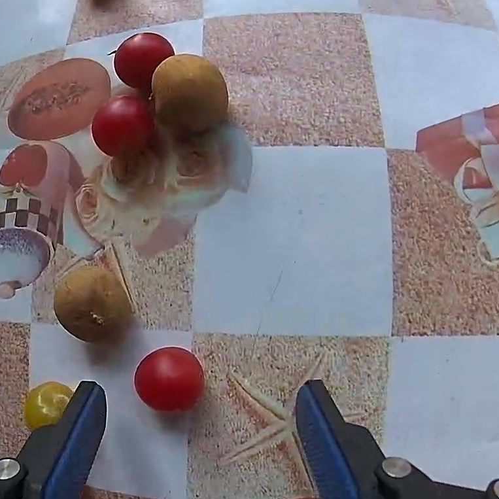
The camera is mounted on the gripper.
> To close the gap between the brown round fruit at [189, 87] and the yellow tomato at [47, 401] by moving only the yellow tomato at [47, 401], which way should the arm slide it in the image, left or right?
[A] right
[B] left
A
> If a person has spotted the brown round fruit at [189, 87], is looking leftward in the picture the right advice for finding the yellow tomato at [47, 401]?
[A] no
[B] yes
B
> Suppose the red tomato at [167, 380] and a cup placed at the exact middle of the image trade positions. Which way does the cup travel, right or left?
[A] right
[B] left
B
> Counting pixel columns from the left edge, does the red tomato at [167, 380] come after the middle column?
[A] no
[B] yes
A
